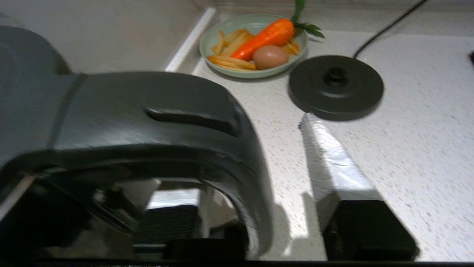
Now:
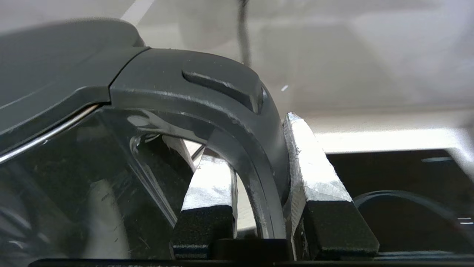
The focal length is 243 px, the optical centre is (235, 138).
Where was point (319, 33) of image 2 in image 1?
out of view
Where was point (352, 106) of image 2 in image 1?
out of view
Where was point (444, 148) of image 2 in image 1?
out of view
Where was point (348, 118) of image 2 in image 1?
out of view
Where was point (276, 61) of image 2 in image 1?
out of view
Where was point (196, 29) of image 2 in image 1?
out of view
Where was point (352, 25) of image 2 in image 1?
out of view
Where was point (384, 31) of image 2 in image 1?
out of view
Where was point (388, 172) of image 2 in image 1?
out of view
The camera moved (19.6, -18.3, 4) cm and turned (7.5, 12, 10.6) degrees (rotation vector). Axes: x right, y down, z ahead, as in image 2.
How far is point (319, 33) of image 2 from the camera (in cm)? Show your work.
Match in image 1: out of view, so can't triangulate
Estimated depth ≈ 37.1 cm
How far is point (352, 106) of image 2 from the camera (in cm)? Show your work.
Match in image 1: out of view, so can't triangulate
Estimated depth ≈ 47.0 cm
